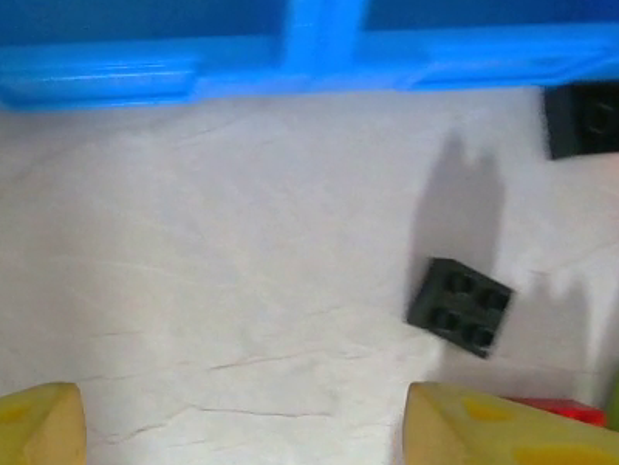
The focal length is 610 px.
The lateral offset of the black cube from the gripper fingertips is 9 cm to the right.
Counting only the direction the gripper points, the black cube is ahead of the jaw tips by 13 cm.
